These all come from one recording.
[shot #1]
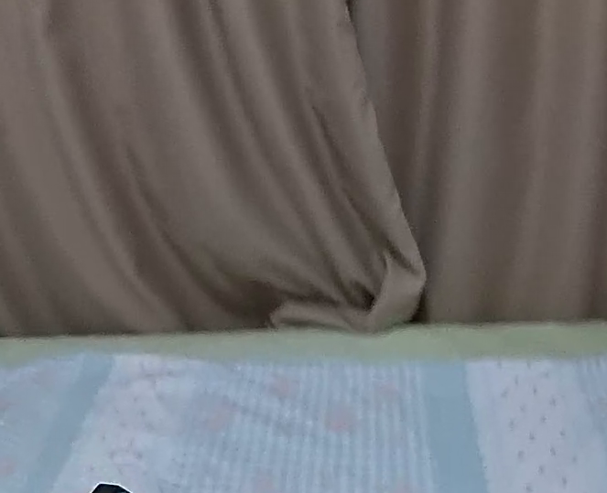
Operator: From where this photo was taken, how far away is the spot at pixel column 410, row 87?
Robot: 85.6 cm
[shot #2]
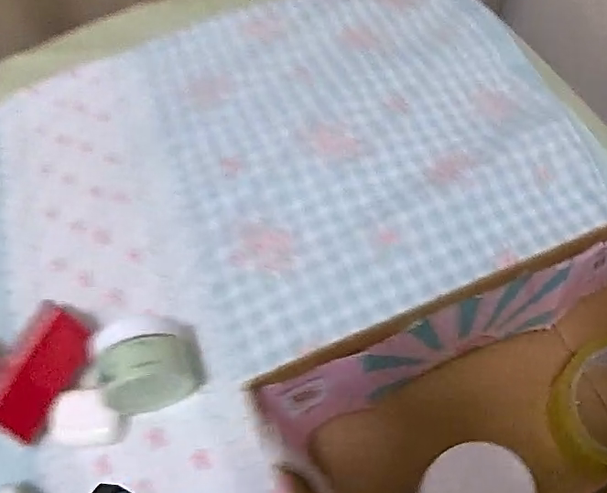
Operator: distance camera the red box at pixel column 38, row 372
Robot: 39.5 cm
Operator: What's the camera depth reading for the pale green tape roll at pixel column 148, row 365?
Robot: 37.1 cm
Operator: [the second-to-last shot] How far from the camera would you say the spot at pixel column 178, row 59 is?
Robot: 81.3 cm
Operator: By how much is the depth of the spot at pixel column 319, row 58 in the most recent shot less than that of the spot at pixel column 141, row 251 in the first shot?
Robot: 39.9 cm
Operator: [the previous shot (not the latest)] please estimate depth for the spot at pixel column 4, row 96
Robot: 87.4 cm
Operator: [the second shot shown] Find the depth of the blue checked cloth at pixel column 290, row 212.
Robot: 49.9 cm
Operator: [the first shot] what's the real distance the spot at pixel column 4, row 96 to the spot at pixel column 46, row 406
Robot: 55.3 cm
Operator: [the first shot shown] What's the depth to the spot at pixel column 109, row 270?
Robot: 100.2 cm
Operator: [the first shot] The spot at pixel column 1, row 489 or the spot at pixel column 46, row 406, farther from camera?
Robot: the spot at pixel column 46, row 406
